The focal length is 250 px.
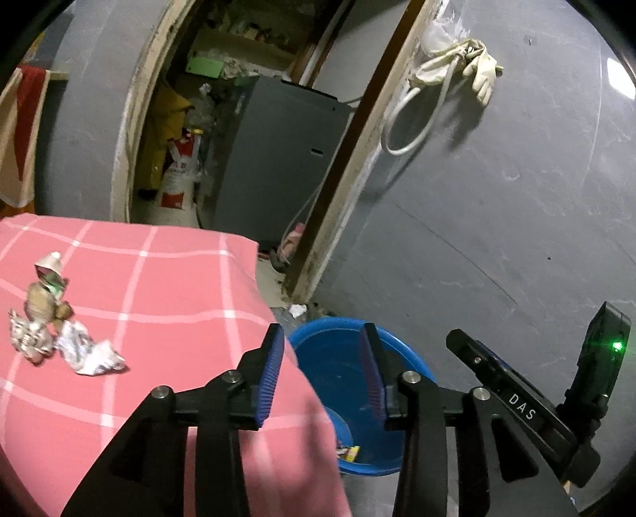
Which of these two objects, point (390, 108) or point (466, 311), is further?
point (390, 108)

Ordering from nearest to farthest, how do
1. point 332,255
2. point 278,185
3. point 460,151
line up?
point 460,151 → point 332,255 → point 278,185

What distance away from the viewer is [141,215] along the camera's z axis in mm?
1111

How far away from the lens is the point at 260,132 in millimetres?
858

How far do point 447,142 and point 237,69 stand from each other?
1.49 meters

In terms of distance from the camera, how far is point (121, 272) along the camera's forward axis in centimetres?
20.2

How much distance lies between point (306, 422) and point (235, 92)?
1.28 m

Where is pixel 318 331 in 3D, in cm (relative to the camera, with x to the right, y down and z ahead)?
(-0.1, 10.2, 38.8)

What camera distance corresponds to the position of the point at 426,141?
678 millimetres

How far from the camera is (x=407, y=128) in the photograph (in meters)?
0.70

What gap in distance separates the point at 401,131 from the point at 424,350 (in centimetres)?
72.6

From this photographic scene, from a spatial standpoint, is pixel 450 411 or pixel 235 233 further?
pixel 235 233

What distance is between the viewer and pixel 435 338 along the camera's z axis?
2.125 feet

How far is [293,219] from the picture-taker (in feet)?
3.72

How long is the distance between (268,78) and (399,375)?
3.367ft

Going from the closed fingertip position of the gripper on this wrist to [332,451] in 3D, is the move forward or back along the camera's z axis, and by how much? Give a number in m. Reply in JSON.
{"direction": "forward", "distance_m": 0.032}

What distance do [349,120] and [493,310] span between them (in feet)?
3.38

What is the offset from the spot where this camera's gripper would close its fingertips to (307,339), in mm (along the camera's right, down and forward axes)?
(-19, 76, 239)

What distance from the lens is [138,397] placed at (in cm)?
11.6

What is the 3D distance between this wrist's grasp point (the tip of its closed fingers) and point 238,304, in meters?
0.12

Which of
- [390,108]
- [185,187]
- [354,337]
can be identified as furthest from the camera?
[185,187]

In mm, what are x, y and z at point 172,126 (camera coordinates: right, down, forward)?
(-862, -831, 1057)

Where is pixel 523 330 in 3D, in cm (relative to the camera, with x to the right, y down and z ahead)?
(50.4, 15.4, 43.1)

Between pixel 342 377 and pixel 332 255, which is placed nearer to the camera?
pixel 342 377

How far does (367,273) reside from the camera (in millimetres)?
897

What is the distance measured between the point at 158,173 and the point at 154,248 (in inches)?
52.82

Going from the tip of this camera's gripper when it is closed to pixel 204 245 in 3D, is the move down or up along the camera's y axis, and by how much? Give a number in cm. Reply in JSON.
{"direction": "up", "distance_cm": 6.4}
